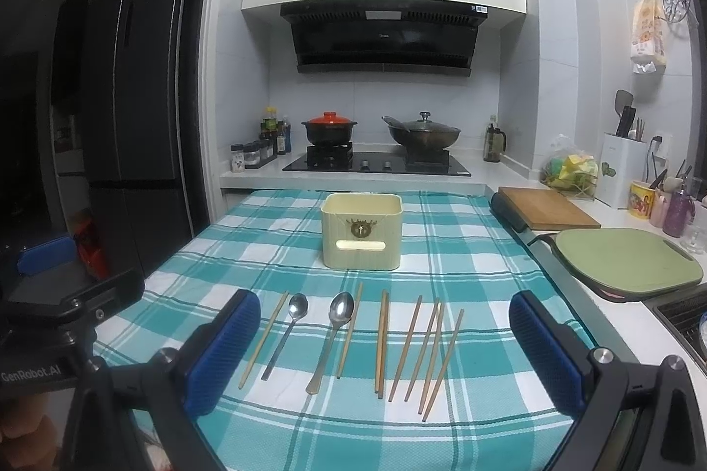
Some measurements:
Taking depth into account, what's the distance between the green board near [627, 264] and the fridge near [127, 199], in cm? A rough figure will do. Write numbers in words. One hundred eighty-four centimetres.
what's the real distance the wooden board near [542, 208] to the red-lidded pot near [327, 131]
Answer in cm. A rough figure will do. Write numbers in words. Ninety centimetres.
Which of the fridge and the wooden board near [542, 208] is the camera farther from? The fridge.
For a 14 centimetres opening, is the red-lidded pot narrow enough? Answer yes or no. No.
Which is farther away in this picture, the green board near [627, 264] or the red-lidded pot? The red-lidded pot.
